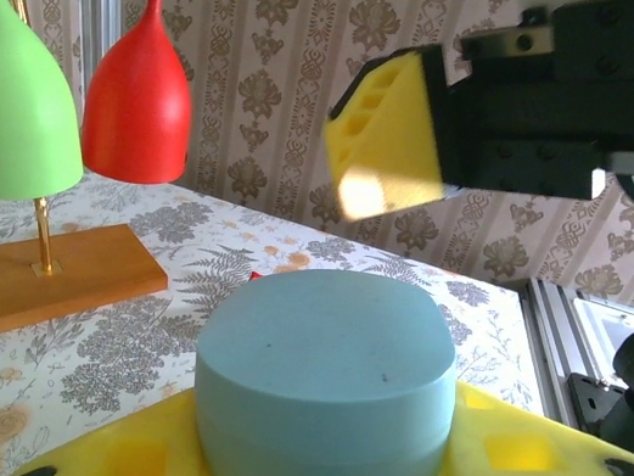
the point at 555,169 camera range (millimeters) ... 174
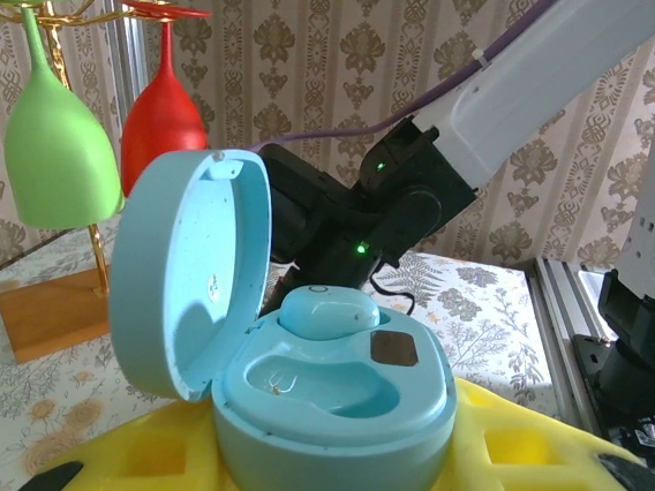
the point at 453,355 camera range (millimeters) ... 516
